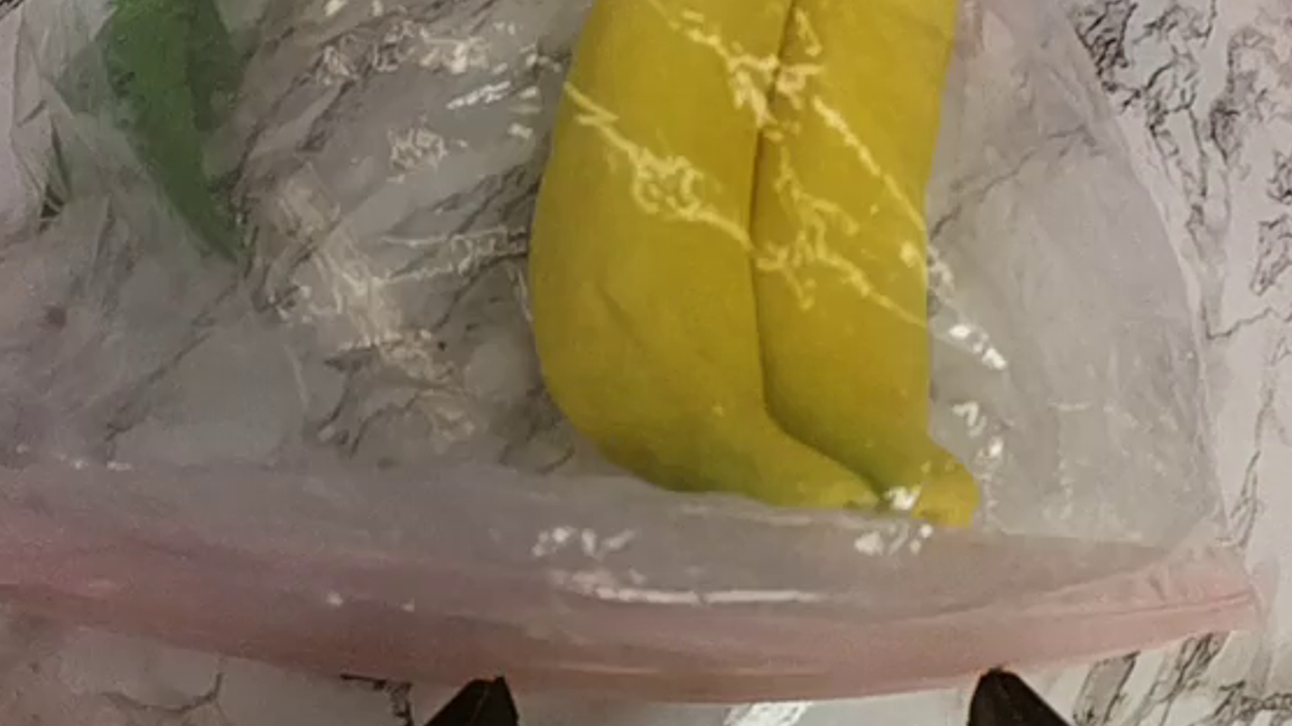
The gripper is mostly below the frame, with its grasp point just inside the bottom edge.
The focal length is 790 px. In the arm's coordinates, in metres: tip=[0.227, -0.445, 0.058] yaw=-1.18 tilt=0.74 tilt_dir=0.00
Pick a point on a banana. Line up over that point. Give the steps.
Banana: at (853, 131)
Where the gripper would land: (664, 661)
Error right in the picture: about 0.026 m
Error up in the picture: about 0.092 m
Picture right, in the arm's axes = (cos(yaw), sin(yaw)) = (cos(-1.18), sin(-1.18)) = (0.381, -0.925)
Picture up, in the arm's axes = (-sin(yaw), cos(yaw)) = (0.925, 0.381)
Move = error right * picture right + error up * picture up = 0.026 * (0.381, -0.925) + 0.092 * (0.925, 0.381) = (0.095, 0.011) m
Goal = tip + move = (0.227, -0.445) + (0.095, 0.011) = (0.322, -0.434) m
Distance to move = sqrt(0.095^2 + 0.011^2) = 0.096 m
Lined up to begin with (within 0.02 m)? 0.096 >= 0.02, so no
